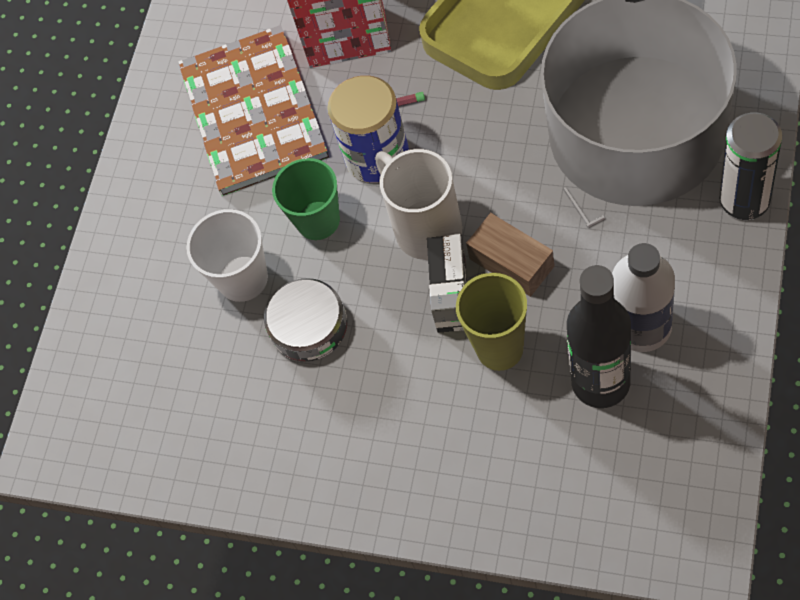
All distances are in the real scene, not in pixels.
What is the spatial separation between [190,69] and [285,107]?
0.436 ft

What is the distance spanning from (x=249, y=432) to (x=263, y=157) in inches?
12.81

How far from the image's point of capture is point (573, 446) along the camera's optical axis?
1.438m

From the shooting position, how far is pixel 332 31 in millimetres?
1629

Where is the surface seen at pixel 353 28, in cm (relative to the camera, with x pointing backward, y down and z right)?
(-162.9, -30.8, -5.3)

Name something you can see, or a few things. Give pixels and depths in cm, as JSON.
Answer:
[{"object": "pot", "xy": [638, 98], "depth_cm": 159.9}, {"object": "can", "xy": [750, 165], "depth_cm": 141.6}]

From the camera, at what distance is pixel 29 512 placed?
2393 mm

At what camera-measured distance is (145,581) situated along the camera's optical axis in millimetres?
2312

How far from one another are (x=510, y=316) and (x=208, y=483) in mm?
355

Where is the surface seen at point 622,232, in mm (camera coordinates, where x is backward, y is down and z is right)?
(-1534, -72, 238)

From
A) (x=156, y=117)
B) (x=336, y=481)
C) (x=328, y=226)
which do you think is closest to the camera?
(x=336, y=481)

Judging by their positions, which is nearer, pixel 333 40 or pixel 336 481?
pixel 336 481

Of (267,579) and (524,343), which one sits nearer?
(524,343)

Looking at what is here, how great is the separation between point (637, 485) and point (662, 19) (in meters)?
0.510

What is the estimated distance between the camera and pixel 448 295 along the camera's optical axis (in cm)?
146.7

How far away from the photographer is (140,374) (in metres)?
1.541

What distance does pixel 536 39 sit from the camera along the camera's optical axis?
5.328 feet

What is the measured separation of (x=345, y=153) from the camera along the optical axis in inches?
61.61
